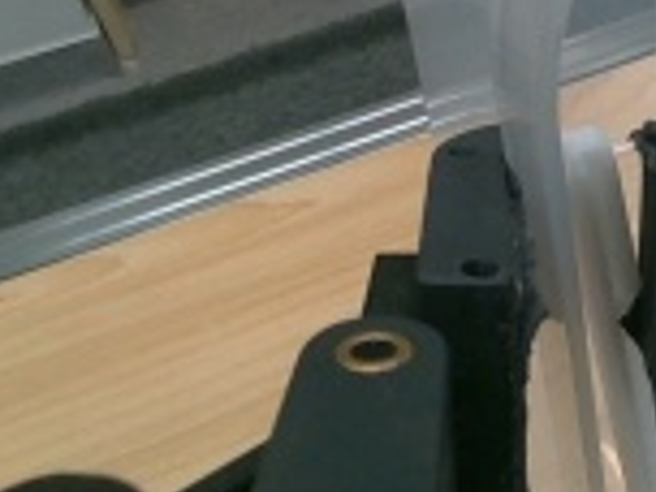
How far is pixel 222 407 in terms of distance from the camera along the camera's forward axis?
36.8 centimetres

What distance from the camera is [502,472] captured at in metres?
0.082

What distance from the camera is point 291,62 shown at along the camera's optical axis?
1399 millimetres

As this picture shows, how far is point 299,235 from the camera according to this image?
41.2cm

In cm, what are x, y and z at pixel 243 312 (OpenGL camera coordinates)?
(-3.2, -2.6, -39.2)

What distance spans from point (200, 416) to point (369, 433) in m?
0.310

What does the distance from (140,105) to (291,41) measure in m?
0.240

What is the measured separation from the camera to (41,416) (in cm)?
38.3

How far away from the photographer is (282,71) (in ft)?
4.559

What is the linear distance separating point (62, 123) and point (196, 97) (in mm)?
193

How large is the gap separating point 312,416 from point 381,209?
345 mm

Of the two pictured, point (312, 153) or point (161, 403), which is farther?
point (312, 153)

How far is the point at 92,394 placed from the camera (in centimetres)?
38.4

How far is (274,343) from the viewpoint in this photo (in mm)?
380

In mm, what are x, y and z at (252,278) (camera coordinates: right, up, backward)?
(-29, -13, -402)

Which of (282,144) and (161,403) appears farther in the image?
(282,144)

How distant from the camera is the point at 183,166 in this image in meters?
1.312

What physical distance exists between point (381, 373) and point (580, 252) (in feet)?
0.121

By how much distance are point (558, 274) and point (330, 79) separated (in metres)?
1.289

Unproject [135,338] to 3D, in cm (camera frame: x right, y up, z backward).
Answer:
(-7.4, -3.6, -39.6)
